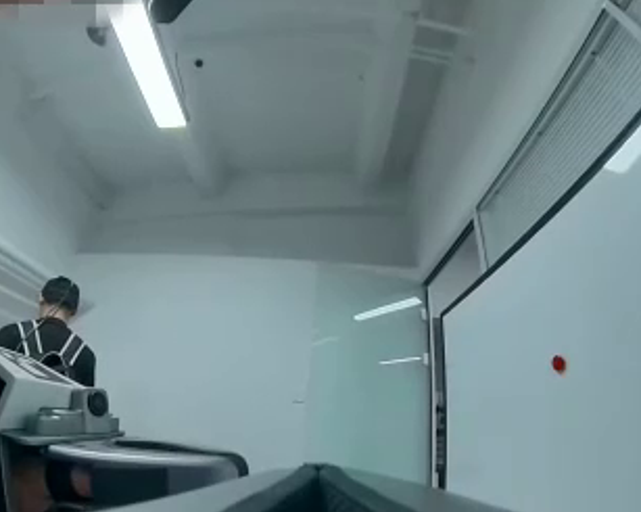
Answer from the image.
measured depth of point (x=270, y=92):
2.3 m
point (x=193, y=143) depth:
2.3 m
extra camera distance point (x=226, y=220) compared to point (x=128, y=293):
0.5 m
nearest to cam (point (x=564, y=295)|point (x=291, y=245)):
point (x=564, y=295)
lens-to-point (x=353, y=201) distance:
2.9 m
